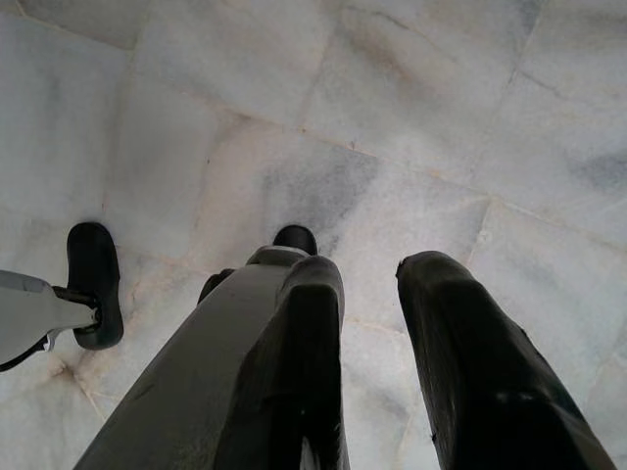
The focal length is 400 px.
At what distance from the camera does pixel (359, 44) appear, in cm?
60.8
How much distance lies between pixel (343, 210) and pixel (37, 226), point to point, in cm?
49.1
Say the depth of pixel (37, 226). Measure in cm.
62.9
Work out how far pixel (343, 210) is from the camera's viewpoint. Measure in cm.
61.9
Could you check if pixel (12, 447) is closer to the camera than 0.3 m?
no
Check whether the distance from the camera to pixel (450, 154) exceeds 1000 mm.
no
